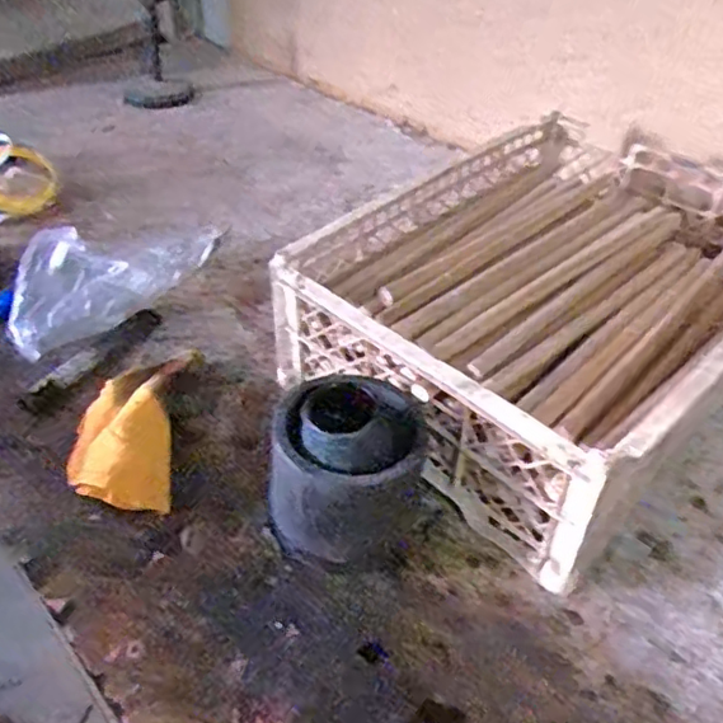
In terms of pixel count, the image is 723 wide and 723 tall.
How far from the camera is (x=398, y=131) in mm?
1049

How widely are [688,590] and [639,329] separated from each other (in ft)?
0.646

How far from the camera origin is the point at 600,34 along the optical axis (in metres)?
0.776

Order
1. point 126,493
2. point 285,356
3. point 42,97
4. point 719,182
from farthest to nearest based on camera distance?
point 42,97 > point 719,182 > point 285,356 > point 126,493

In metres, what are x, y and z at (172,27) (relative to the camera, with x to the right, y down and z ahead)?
(-0.314, -0.555, 1.182)

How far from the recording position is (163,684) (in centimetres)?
45.0

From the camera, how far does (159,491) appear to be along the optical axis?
53.2 cm

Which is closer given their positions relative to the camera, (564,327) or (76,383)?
(564,327)

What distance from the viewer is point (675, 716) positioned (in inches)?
17.39

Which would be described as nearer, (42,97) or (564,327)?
(564,327)

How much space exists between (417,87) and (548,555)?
76.1 centimetres

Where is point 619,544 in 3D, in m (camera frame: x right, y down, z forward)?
(0.185, 0.131, 0.519)

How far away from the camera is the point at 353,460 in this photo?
46.8cm

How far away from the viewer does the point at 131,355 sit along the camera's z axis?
66.3cm

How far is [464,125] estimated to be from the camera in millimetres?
983

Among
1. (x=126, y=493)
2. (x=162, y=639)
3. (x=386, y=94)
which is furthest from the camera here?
(x=386, y=94)

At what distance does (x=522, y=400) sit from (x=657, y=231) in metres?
0.268

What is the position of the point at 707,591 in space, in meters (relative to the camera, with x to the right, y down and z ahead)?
(0.238, 0.158, 0.500)

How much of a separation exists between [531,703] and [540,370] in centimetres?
22.5

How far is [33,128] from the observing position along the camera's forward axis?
0.905 m

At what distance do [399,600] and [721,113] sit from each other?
0.580 m

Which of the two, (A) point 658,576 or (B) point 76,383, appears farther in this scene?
(B) point 76,383

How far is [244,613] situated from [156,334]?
298mm
